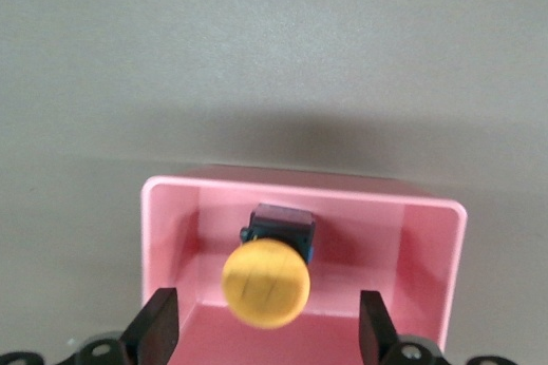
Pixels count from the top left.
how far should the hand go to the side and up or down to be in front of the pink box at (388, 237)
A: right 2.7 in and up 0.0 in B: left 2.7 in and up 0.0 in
A
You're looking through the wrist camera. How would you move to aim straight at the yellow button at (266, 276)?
Left 0.1 in and up 0.4 in.
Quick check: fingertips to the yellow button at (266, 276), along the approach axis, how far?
0.4 in.
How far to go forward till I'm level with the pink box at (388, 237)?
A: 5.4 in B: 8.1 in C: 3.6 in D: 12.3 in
C
